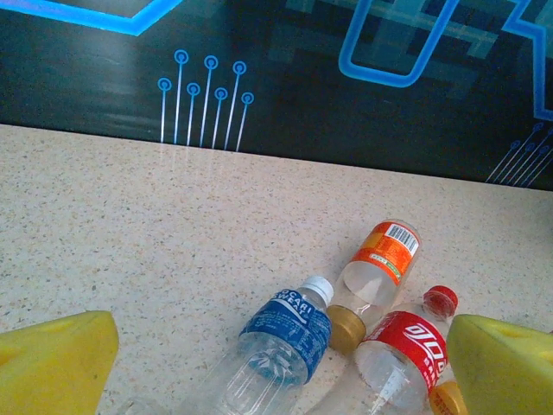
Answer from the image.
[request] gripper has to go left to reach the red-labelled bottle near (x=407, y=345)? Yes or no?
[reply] no
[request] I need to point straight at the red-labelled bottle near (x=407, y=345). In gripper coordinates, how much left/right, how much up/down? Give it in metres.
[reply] Shift 0.098 m right and 0.139 m down.
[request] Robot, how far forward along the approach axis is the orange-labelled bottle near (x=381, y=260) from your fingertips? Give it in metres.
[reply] 0.202 m from the fingertips.
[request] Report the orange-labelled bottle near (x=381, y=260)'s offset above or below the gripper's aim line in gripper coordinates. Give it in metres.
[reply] Move the gripper 0.122 m down.
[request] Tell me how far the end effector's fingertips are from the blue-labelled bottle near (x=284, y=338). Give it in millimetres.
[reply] 156 mm in a straight line.
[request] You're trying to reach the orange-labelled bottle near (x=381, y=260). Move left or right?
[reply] Right, I think.
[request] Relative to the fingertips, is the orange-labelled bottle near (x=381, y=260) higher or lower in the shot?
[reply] The orange-labelled bottle near (x=381, y=260) is higher in the shot.
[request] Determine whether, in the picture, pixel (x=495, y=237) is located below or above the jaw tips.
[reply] Pixel (x=495, y=237) appears above the jaw tips in the picture.
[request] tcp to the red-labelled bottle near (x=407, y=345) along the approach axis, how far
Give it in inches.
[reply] The red-labelled bottle near (x=407, y=345): 4.5 in.
